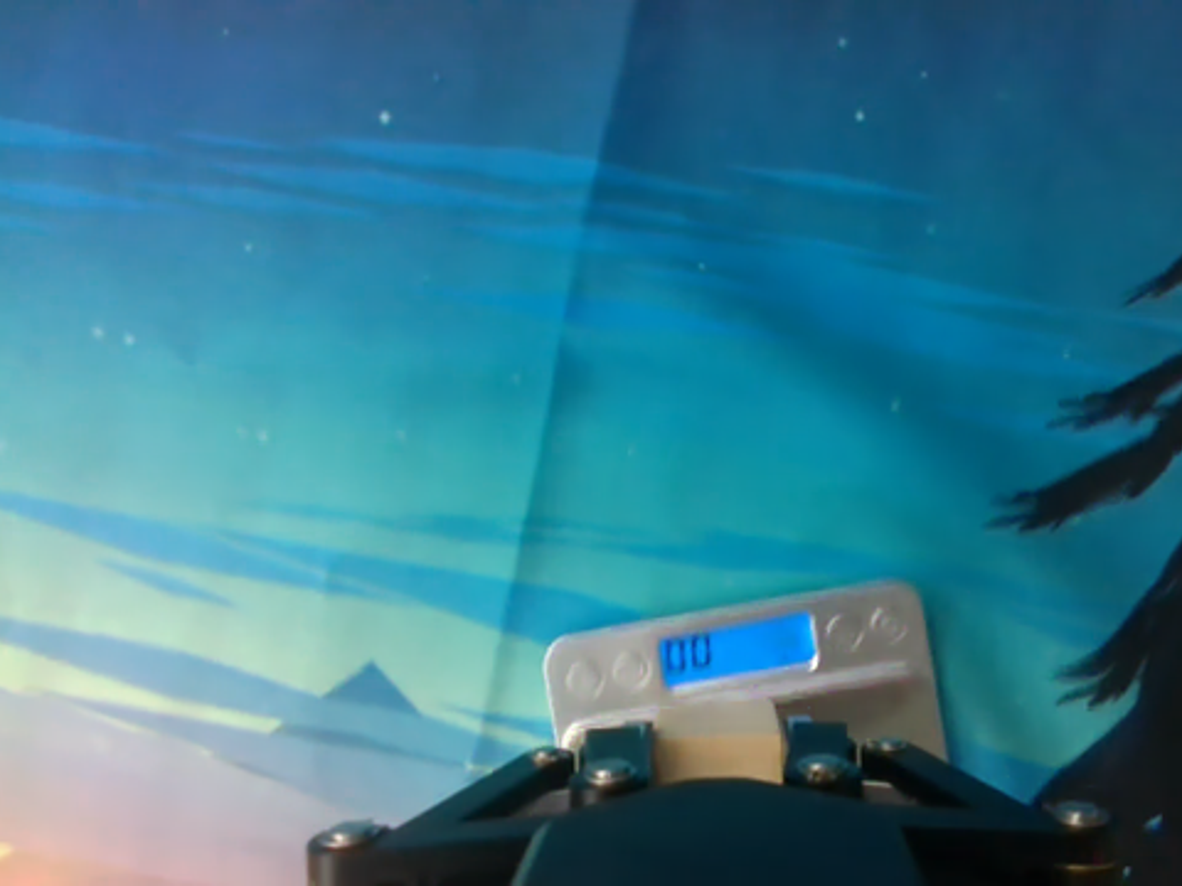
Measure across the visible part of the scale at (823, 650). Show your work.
Actual span ≈ 10.6 cm
Opposite edges: (545, 661), (931, 669)
Span in the image = √((931 − 545)² + (669 − 661)²) = 386 px
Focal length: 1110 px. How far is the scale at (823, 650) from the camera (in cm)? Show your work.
Distance from the camera = focal length × actual span ÷ span in the image = 1110 × 10.6 ÷ 386 = 30.5 cm
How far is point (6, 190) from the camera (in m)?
0.296
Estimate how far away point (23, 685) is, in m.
0.302
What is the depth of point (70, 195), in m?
0.297
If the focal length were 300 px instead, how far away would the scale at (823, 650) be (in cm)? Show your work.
Distance from the camera = focal length × actual span ÷ span in the image = 300 × 10.6 ÷ 386 = 8.2 cm
